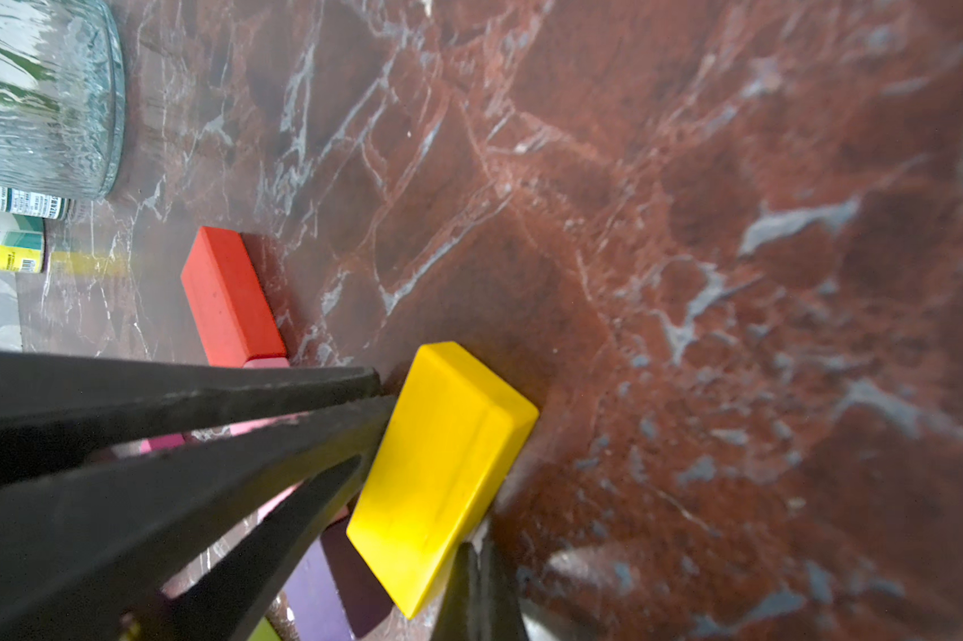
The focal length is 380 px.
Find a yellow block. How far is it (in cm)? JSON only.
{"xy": [444, 469], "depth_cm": 8.7}
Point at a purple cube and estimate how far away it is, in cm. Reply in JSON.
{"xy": [329, 585], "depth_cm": 11.4}
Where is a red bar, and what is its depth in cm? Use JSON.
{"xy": [230, 300], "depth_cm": 14.1}
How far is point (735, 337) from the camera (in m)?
0.066
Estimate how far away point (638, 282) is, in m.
0.075
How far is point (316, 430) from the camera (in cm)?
8.5
